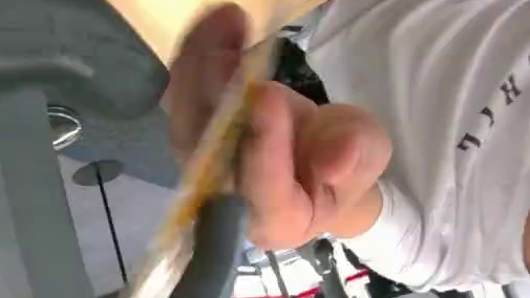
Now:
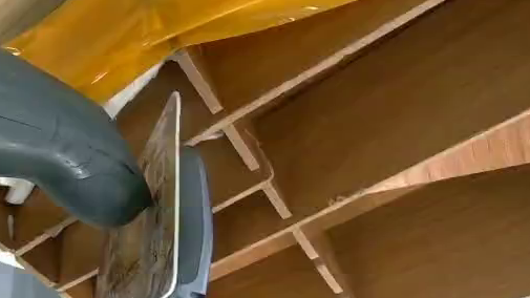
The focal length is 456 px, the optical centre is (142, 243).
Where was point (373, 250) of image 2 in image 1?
out of view
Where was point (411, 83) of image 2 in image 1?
out of view
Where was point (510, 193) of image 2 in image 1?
out of view
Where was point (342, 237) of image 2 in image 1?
out of view
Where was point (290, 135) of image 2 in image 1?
out of view
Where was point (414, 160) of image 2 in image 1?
out of view
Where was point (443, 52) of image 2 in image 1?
out of view
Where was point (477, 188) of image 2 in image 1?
out of view
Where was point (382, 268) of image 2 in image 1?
out of view
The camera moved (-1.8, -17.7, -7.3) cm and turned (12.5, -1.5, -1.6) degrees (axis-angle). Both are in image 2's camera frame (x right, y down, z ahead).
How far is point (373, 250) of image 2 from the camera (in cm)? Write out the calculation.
Same point in image 1: out of view, so can't triangulate
Depth ≈ 21.9 cm
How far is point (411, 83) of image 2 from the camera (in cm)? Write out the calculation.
Same point in image 1: out of view, so can't triangulate
Depth ≈ 15.8 cm
